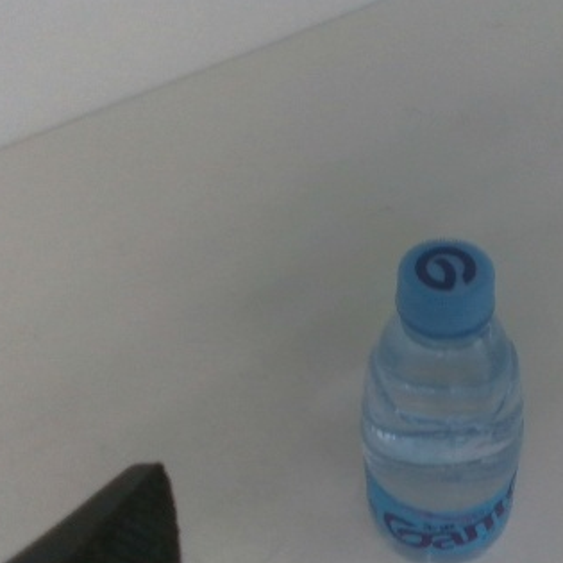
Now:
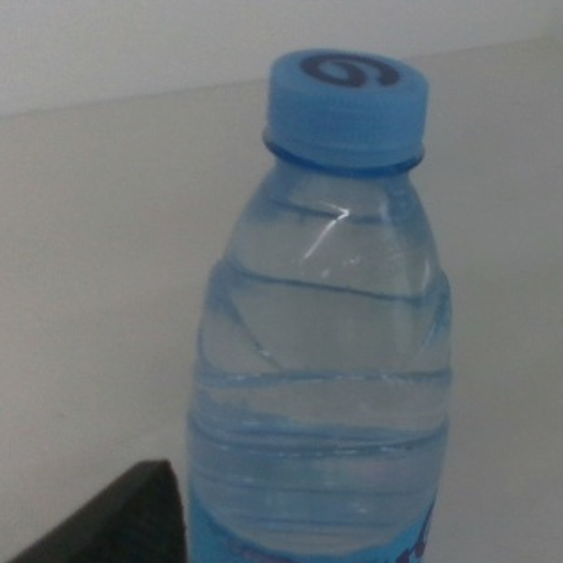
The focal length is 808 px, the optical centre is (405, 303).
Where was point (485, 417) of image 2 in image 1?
[562, 363]
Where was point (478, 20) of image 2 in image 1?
out of view
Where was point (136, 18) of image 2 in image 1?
out of view
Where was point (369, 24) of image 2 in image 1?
out of view
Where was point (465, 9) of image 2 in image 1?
out of view
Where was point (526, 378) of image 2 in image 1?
out of view
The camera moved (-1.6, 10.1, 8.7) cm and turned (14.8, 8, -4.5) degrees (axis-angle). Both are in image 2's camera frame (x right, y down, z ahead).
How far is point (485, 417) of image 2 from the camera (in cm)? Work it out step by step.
In image 1: (562, 363)
Lens distortion: small
Corrected for the turn = (562, 363) rotated by (-14.8, -8, 4.5) degrees = (438, 588)
Shift in y = 588 - 417 = 171 px
Pixels from centre = 588 - 303 = 285 px
Depth = (focal length * move down - pixels from centre * move ahead) / shift = (808 * 10.1 - 285 * 8.7) / 171 = (8160.8 - 2479.5) / 171 = 5681.3 / 171 = 33.2 cm
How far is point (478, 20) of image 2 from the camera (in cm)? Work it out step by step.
In image 1: out of view, so can't triangulate
Estimated depth ~ 75.0 cm
